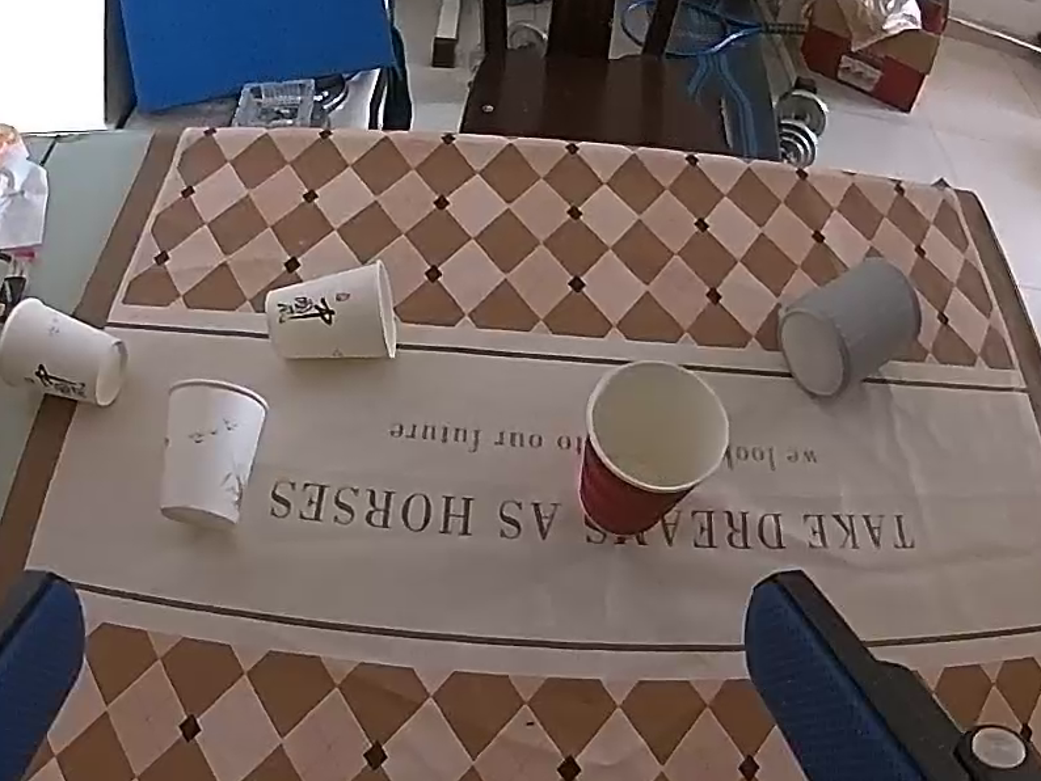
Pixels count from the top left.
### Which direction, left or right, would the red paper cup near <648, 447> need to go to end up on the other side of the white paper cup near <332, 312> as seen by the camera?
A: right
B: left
B

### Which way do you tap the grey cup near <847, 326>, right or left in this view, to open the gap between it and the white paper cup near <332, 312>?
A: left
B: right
B

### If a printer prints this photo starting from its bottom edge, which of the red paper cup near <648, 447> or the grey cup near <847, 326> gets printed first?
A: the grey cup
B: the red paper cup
B

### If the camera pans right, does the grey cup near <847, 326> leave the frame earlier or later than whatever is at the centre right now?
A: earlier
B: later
B

